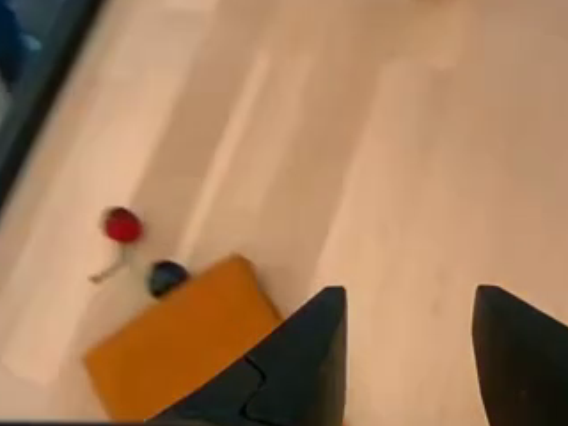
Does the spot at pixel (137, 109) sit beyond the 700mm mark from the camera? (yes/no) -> No
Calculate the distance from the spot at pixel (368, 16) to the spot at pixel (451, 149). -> Approximately 123mm
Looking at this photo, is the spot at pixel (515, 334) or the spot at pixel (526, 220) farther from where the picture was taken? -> The spot at pixel (526, 220)
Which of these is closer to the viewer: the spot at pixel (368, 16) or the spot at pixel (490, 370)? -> The spot at pixel (490, 370)
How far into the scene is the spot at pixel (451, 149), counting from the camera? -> Approximately 361mm
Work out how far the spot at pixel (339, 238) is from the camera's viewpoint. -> Approximately 359mm
